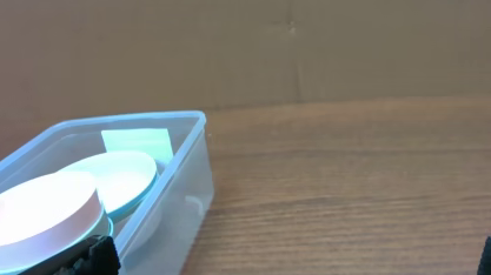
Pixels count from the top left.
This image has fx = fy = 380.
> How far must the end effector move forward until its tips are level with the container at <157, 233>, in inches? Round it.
Approximately 6 in
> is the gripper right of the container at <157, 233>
Yes
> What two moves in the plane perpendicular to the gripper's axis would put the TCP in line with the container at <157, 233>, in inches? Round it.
4 in left, then 5 in down
